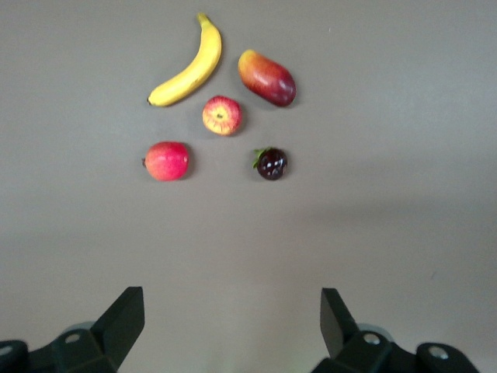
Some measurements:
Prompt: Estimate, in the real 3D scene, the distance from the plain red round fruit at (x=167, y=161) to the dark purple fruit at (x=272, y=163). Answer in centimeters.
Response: 18.9 centimeters

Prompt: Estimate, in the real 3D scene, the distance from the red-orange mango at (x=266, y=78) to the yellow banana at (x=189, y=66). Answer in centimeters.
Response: 14.6 centimeters

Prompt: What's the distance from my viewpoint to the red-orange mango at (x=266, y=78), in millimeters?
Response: 516 millimeters

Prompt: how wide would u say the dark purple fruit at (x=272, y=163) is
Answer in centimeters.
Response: 4.8 centimeters

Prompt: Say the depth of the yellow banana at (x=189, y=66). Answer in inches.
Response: 21.5 inches

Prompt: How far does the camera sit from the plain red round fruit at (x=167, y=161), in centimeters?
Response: 54.3 centimeters

